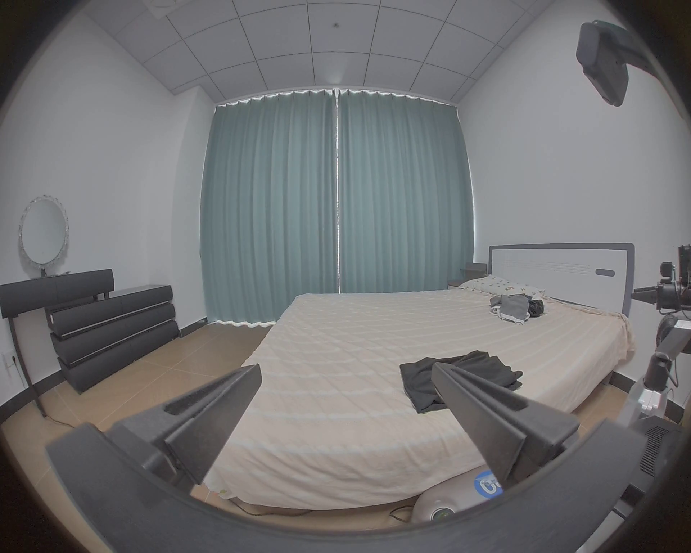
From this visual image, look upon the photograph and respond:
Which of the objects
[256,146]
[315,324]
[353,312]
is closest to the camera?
[315,324]

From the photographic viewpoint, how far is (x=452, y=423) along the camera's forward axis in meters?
0.290

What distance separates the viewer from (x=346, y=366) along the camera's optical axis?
0.536m

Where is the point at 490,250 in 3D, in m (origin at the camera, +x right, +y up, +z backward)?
(1.629, 0.290, -1.747)

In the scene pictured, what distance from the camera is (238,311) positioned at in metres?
2.015

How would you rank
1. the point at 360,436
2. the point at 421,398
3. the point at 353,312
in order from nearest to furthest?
the point at 360,436, the point at 421,398, the point at 353,312

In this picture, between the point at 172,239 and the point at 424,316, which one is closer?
the point at 424,316

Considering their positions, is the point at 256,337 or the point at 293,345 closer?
the point at 293,345

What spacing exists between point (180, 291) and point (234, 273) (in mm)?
636

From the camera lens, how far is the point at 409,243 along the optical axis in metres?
2.020

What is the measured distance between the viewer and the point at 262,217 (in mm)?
1897

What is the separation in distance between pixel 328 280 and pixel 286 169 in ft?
4.359

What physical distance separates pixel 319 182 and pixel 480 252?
2.050m

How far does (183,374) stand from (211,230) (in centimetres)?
159.5

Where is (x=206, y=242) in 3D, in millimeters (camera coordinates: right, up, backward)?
(-1615, 399, -1883)

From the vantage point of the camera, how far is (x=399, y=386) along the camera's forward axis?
430mm

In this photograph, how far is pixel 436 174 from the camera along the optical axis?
1929 millimetres

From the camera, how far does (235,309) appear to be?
200.8cm

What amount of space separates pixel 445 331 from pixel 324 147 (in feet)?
6.959

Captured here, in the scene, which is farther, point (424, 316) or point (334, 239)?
point (334, 239)

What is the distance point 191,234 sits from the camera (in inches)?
67.58

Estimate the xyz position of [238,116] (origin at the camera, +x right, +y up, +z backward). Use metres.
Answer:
(-1.362, 2.049, -1.735)

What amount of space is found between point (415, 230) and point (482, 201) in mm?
928
